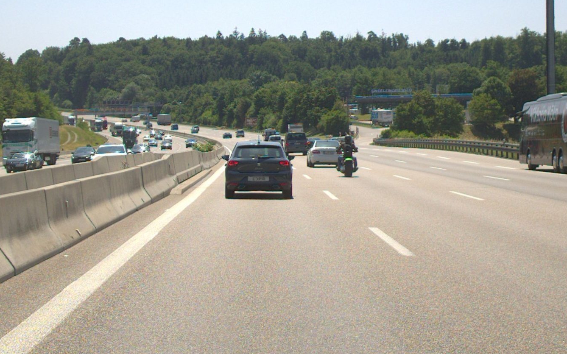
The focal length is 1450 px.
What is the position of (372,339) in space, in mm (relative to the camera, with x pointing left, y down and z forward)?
(-660, 1206, 10860)

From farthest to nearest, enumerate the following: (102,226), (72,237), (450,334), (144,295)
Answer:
(102,226) > (72,237) > (144,295) > (450,334)

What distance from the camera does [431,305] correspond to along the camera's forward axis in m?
13.3

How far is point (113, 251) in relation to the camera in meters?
18.6

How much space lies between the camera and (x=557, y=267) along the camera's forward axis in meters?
17.1

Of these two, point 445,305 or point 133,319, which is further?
point 445,305

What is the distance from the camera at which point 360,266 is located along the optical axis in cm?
1695

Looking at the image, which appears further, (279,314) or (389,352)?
(279,314)

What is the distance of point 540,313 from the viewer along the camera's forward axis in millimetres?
12641

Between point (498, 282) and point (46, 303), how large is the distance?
488 centimetres

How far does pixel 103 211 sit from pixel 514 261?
750 centimetres

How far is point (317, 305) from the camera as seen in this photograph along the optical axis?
12983mm

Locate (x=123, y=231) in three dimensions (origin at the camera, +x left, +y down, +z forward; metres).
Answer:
(2.48, 0.85, 22.55)

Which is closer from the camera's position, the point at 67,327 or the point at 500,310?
the point at 67,327

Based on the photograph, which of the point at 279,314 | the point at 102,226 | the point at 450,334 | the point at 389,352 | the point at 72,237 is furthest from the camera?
the point at 102,226

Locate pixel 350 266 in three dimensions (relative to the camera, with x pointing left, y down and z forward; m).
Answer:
(-0.78, 1.04, 16.96)

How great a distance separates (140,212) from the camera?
27.3 metres

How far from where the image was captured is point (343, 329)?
11474 millimetres

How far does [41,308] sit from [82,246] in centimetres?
669

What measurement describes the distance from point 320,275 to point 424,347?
17.5 feet

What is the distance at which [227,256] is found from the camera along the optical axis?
59.6 ft

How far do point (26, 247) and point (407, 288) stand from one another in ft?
14.0

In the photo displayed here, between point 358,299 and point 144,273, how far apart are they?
3.23 meters
